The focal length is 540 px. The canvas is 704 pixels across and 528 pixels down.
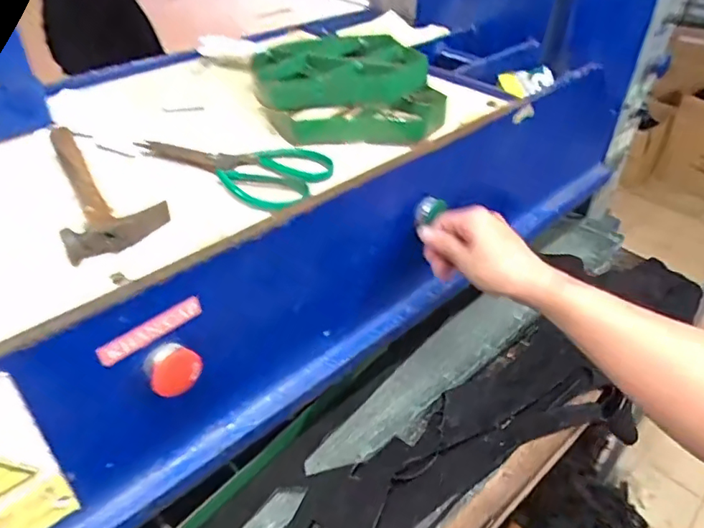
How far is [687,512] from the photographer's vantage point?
1.62 metres

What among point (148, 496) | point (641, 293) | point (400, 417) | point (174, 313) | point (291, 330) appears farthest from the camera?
point (641, 293)

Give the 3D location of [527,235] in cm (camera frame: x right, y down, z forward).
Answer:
(26.1, -4.2, 80.7)

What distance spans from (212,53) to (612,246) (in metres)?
0.72

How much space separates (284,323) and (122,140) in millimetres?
266

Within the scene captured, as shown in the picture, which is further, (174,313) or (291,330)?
(291,330)

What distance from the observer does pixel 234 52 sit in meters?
0.74

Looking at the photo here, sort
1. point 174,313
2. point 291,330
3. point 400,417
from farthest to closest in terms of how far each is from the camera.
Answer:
point 400,417 > point 291,330 > point 174,313

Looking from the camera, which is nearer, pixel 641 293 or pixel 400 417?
pixel 400 417

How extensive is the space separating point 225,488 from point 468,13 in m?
0.98

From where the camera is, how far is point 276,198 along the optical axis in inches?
19.76

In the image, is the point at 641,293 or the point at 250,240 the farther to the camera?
the point at 641,293

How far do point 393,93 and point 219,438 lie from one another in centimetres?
40.8

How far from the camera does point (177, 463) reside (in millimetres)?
488

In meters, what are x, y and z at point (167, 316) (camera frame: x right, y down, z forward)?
(-0.143, 0.040, 0.418)

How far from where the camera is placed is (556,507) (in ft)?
5.18

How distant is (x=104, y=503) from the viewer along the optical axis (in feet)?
1.50

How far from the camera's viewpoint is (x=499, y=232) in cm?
53.8

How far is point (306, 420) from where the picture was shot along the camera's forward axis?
0.62m

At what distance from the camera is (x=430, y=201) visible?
23.45 inches

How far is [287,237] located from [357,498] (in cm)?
30.6

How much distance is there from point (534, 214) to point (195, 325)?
21.57 inches

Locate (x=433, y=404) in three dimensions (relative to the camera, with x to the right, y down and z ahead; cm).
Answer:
(10.2, 17.6, 67.6)
